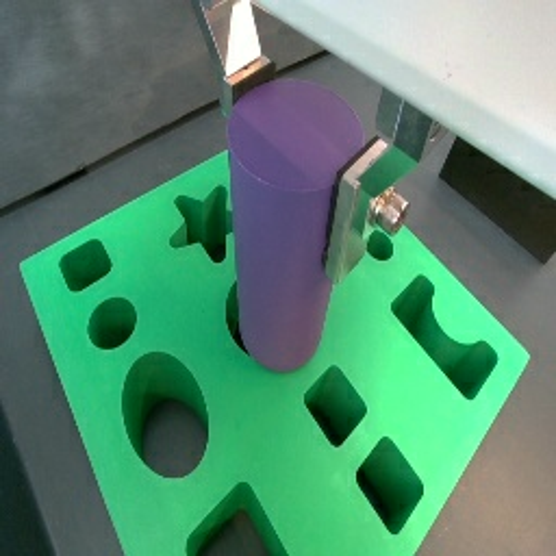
what depth is pixel (42, 513) at
Maybe 19.2 centimeters.
Camera-to-pixel (426, 326) range?
The depth is 22.9 centimeters.
How far would I have to move to get from pixel (137, 535) to pixel (361, 485) in a straight line?
I get 13.5 centimeters.
depth from camera for pixel (137, 537)
Pixel (137, 537) sits about 14.9 centimeters away.
what's the real distance pixel (42, 513) to pixel (244, 494)
Roughly 11.8 centimeters.
Find the distance between pixel (426, 326) and pixel (81, 441).
Estimated: 23.1 centimeters.
Depth of pixel (361, 485) from the viewer?
The depth is 21.5 centimeters.
